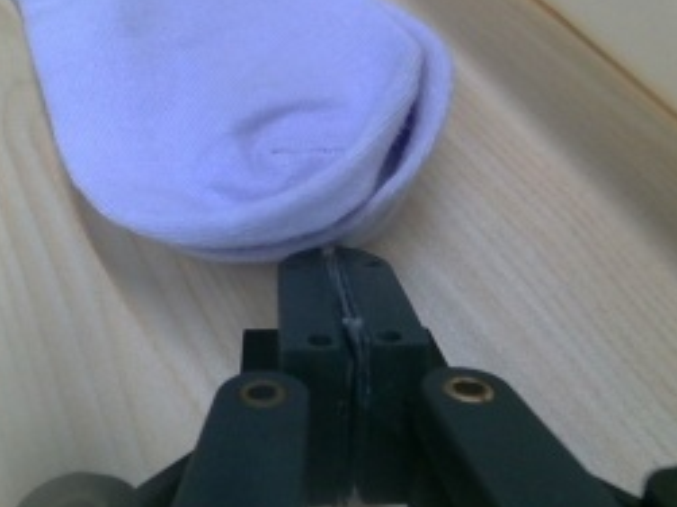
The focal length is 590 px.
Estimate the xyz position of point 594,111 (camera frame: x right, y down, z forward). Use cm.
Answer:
(5.8, -3.2, 14.1)

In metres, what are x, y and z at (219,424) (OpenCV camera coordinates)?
(-0.013, 0.018, 0.061)

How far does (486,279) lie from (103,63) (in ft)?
0.328

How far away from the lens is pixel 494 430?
2.49 inches

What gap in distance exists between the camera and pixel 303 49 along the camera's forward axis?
0.418ft

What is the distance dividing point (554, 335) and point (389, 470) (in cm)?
5.5

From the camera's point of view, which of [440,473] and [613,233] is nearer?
[440,473]

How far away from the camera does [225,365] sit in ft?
0.365

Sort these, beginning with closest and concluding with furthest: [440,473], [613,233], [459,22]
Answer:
1. [440,473]
2. [613,233]
3. [459,22]

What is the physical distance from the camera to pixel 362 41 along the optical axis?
12.2cm

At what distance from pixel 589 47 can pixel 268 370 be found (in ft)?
0.407

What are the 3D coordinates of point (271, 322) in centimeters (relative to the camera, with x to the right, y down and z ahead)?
(-1.3, 1.3, 11.4)

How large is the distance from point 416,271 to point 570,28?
79 mm

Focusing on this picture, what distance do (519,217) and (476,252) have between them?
0.013m

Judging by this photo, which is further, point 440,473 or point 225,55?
point 225,55

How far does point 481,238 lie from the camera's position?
125mm

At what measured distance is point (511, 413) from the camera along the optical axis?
0.066 meters

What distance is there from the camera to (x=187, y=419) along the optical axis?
0.349 feet

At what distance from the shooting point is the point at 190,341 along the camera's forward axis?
11.4cm

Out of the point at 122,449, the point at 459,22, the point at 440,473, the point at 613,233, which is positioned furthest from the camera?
the point at 459,22

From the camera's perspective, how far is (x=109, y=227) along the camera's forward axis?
0.411 feet

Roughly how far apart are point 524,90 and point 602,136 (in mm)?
21

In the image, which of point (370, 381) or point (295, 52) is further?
point (295, 52)
